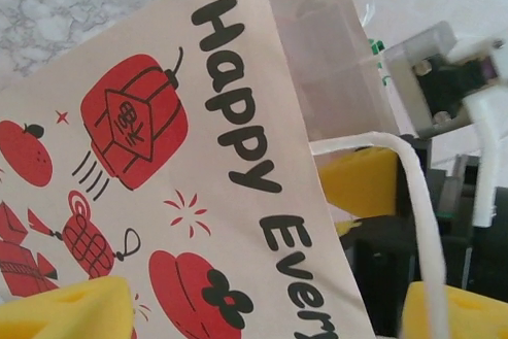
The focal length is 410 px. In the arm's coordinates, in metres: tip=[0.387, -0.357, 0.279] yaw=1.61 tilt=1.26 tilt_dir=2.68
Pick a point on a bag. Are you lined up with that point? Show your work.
Bag: pixel (148, 161)
Going straight down, the gripper lands: left of the image
Gap right in the image ≈ 0.010 m
Gap up in the image ≈ 0.062 m
Image right, in the arm's axes = (cos(yaw), sin(yaw)) = (cos(1.61), sin(1.61)) = (-0.039, 0.999)
Image up, in the arm's axes = (-sin(yaw), cos(yaw)) = (-0.999, -0.039)
Move = gap right × image right + gap up × image up = 0.010 × (-0.039, 0.999) + 0.062 × (-0.999, -0.039) = (-0.062, 0.008) m
New position = tip + move = (0.387, -0.357) + (-0.062, 0.008) = (0.325, -0.349) m
Distance to move = √((-0.062)² + 0.008²) = 0.063 m
Lined up (within 0.02 m)? 0.063 ≥ 0.02, so no
